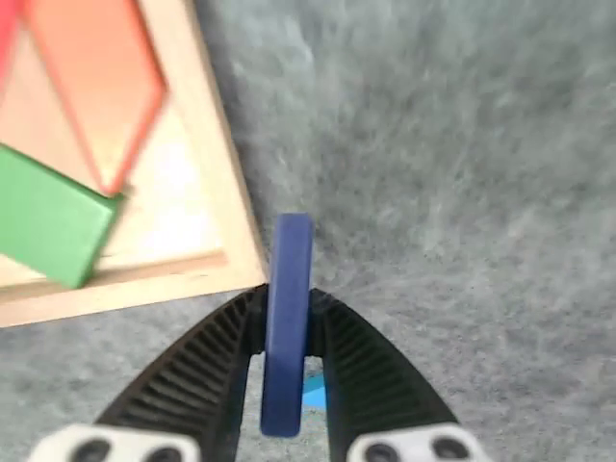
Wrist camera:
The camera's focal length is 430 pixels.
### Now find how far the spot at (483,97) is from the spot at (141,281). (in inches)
4.6 inches

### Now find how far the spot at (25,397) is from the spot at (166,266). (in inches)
3.7 inches

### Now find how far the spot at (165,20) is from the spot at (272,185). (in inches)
2.0 inches

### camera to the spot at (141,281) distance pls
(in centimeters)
13.9 centimeters

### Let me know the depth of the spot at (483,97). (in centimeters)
11.8 centimeters

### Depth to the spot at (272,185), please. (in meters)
0.131 meters

